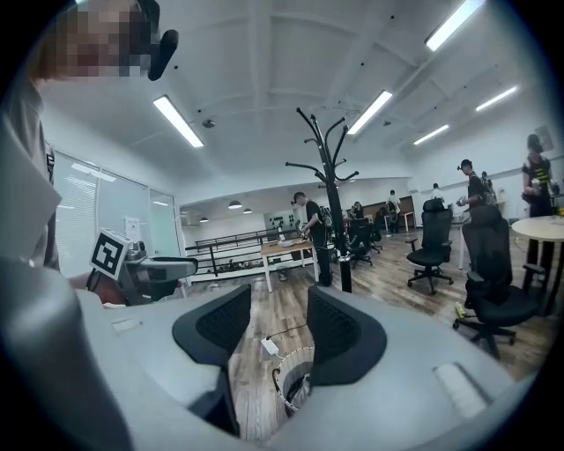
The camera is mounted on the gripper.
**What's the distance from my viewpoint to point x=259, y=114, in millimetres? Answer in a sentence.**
From the viewpoint of this photo, point x=259, y=114 is 2411mm away.

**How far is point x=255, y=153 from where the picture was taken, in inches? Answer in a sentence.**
The range from the camera to point x=255, y=153 is 121.7in.

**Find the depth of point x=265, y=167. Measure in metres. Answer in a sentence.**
Seen from the camera, point x=265, y=167 lies at a depth of 3.161m.

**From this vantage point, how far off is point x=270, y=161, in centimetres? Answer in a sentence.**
From the viewpoint of this photo, point x=270, y=161 is 316.2cm away.

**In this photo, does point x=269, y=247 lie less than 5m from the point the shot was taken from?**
yep

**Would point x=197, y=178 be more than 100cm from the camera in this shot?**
yep

